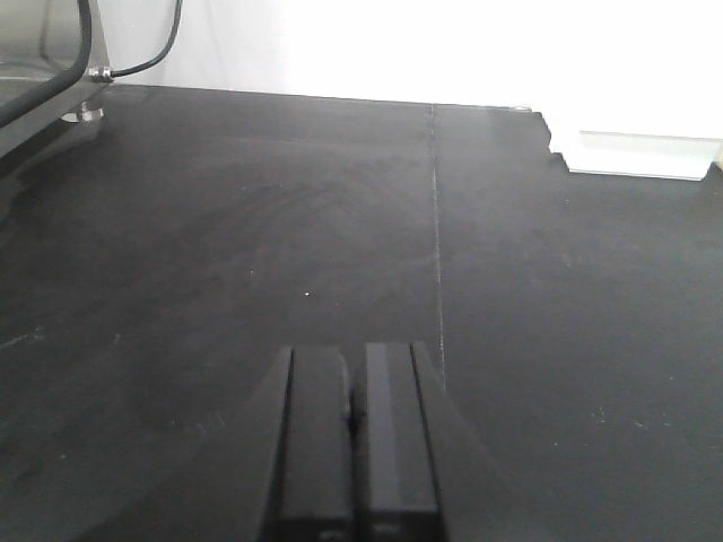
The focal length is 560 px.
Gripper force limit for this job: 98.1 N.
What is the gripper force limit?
98.1 N
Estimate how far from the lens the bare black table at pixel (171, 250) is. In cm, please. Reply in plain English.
The z-distance from the camera to the bare black table at pixel (171, 250) is 43.2cm.
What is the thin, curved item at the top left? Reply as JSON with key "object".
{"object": "black cable"}
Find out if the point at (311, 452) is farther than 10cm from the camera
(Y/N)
N
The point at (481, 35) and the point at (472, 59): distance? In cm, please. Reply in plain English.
From the point at (481, 35) to the point at (472, 59) it is 3.1cm.
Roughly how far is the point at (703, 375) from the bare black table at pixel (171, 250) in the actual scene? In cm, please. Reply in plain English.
The distance from the point at (703, 375) to the bare black table at pixel (171, 250) is 37.0cm.
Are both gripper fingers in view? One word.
Yes
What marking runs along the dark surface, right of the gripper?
A thin, pale straight line runs along the dark surface.
